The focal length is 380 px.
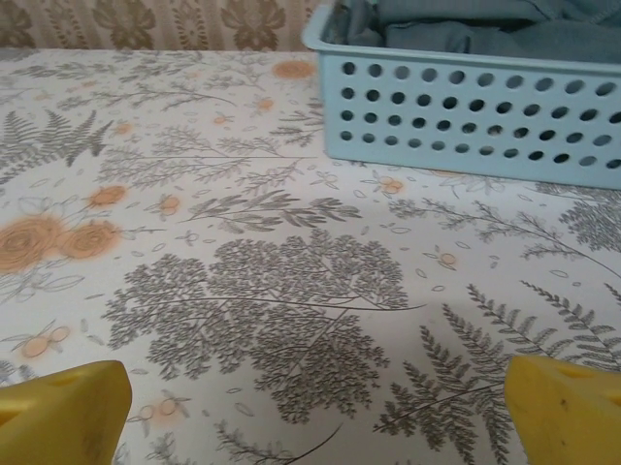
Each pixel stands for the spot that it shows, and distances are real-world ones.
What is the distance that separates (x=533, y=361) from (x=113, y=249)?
0.22m

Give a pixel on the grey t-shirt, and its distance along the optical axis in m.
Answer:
(493, 40), 0.255 m

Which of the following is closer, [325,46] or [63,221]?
[325,46]

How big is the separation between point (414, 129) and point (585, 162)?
105mm

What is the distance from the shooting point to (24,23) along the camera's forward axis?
0.42 m

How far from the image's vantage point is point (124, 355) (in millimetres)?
178

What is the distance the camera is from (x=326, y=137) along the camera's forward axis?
0.820 ft

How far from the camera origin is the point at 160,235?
227 mm

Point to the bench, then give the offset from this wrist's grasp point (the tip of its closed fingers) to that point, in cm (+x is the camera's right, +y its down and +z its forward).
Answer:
[262, 291], offset (-2.8, -0.5, 10.7)

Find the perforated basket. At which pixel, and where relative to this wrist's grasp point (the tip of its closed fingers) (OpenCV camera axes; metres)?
[466,116], offset (0.086, -0.102, 0.122)

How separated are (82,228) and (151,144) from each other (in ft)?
0.29

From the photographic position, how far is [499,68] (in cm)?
19.1

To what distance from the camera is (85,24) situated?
413 mm

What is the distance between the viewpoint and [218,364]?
17.4cm

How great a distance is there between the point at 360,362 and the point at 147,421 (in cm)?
9.5

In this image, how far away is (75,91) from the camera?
1.137ft

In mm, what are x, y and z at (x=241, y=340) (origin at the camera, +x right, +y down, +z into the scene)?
(-35, 52, 182)

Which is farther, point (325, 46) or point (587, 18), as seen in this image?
point (587, 18)

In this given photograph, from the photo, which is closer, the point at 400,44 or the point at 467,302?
the point at 467,302

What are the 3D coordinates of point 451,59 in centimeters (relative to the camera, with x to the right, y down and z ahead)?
(7.1, -8.8, 19.2)
